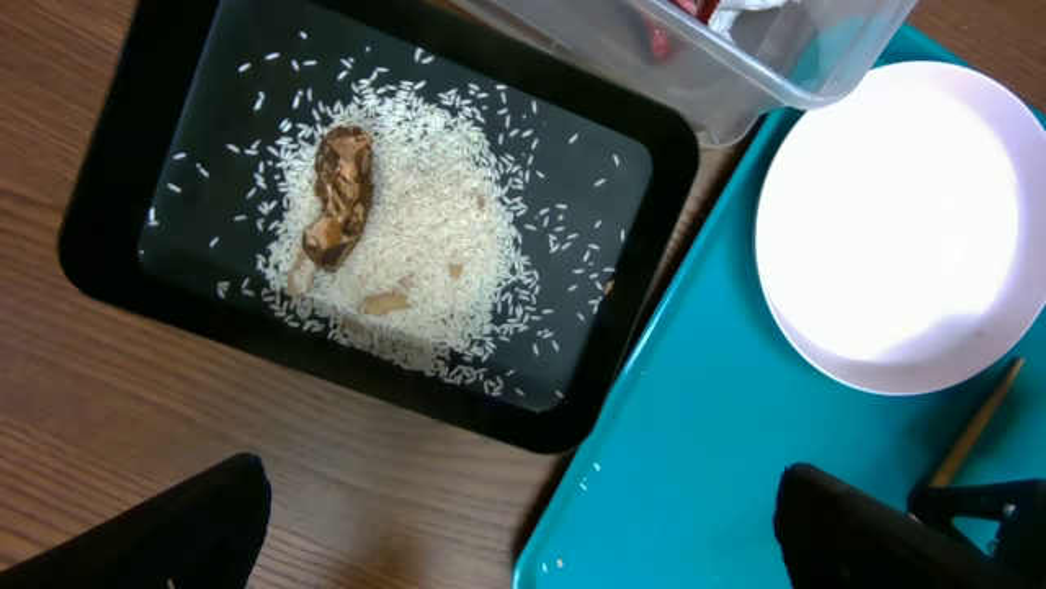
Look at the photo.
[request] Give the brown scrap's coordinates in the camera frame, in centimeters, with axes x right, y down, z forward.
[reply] -9.2, -5.0, 26.4
